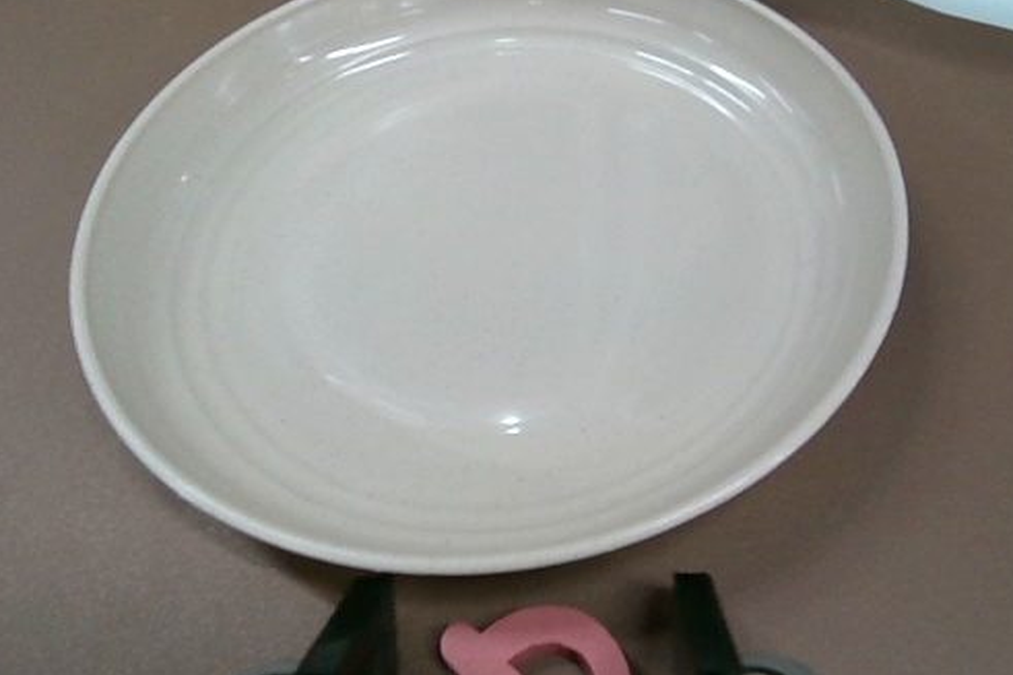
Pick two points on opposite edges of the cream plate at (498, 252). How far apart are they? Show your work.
Actual size ~ 18.8 cm
Opposite edges: (75, 335), (902, 189)
Size in pixels = sqrt((902 - 75)**2 + (335 - 189)**2) = 840 px
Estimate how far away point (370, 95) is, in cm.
24.4
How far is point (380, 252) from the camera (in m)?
0.21
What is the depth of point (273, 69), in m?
0.23
